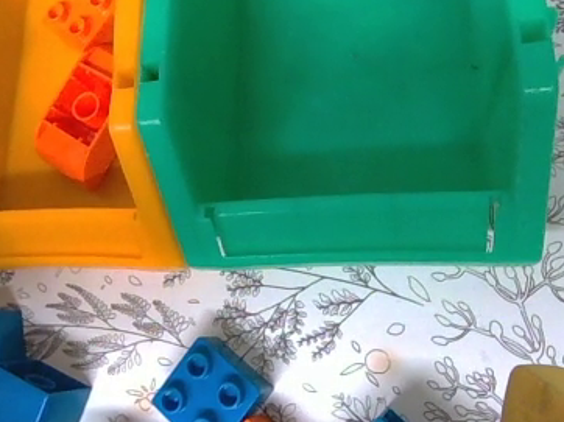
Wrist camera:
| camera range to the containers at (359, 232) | 205 mm |
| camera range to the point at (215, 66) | 232 mm |
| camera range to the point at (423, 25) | 251 mm |
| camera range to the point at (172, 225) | 213 mm |
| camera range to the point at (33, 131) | 288 mm |
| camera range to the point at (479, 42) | 230 mm |
